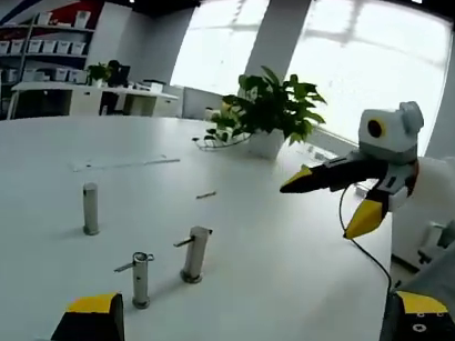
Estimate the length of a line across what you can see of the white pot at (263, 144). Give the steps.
Real size ≈ 13.2 cm
Opposite edges: (249, 144), (282, 144)
Apparent size = 282 - 249 = 33 px
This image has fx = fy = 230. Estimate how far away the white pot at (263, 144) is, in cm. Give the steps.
Depth = focal length · real size / apparent size = 230 · 13.2 / 33 = 92.0 cm
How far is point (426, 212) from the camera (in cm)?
184.9
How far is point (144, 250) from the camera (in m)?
0.267
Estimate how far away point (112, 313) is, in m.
0.075
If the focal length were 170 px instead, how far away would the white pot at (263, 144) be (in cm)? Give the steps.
Depth = focal length · real size / apparent size = 170 · 13.2 / 33 = 68.0 cm
